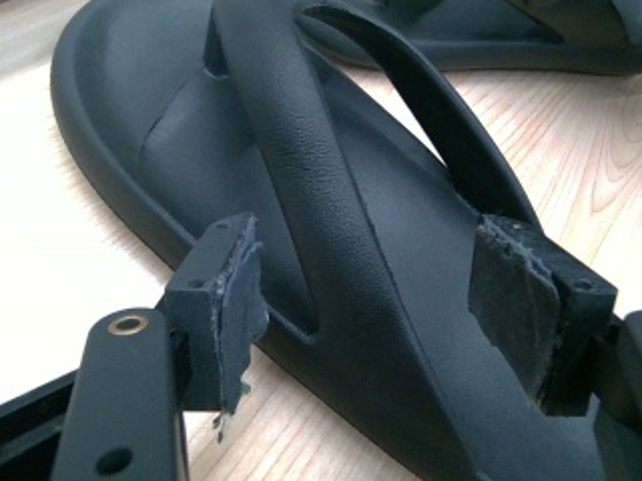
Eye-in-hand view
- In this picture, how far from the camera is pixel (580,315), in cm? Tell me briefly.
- I'd estimate 7.1 centimeters.
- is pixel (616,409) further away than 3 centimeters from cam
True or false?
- True.
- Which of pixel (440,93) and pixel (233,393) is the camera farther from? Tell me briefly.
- I'd go with pixel (440,93).
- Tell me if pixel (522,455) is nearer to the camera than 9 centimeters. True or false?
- False.
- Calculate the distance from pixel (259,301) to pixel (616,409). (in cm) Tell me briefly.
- They're about 7.0 centimeters apart.
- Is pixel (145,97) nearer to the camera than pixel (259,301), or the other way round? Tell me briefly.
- Pixel (259,301) is nearer.
